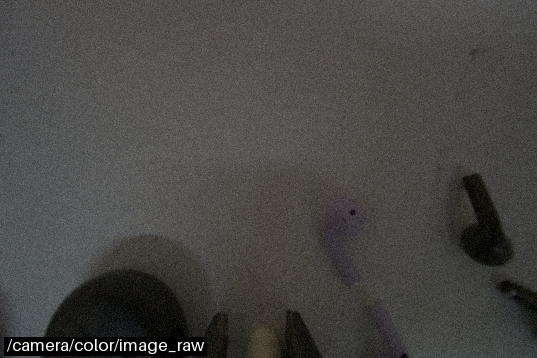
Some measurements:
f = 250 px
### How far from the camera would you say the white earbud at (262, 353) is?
9.3 cm

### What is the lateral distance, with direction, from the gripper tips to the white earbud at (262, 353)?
right: 0.3 cm

